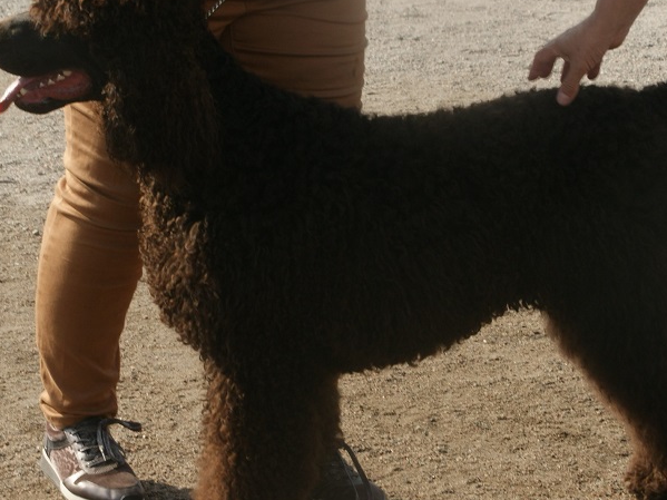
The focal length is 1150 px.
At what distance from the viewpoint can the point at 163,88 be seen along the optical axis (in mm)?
2783

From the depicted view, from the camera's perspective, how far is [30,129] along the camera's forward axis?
24.9 ft

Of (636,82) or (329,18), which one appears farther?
(636,82)

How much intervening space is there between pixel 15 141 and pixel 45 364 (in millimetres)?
3990

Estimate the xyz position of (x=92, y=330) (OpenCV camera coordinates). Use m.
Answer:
(-0.75, 0.25, 3.60)

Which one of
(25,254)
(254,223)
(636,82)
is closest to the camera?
(254,223)

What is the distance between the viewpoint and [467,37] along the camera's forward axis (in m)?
9.33

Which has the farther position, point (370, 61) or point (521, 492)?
point (370, 61)

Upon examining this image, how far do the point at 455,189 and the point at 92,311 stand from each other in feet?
4.08

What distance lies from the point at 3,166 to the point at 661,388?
4.77 m

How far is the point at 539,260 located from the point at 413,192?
41 centimetres

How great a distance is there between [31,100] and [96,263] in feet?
2.47

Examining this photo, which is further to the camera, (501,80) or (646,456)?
(501,80)

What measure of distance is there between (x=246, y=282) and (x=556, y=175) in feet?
2.89

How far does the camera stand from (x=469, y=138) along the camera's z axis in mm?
3086

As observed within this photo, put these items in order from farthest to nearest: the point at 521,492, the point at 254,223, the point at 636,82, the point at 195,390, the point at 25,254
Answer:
the point at 636,82
the point at 25,254
the point at 195,390
the point at 521,492
the point at 254,223

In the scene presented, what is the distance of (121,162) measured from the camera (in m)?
2.90

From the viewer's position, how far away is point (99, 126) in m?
2.93

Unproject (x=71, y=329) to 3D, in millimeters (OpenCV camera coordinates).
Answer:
(-810, 245, 3583)

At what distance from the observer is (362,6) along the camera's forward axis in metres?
3.51

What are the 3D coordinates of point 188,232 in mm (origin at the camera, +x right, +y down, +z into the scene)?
(-378, -47, 3014)

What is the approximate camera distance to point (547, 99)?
10.4 feet

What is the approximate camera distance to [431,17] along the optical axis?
10019 millimetres
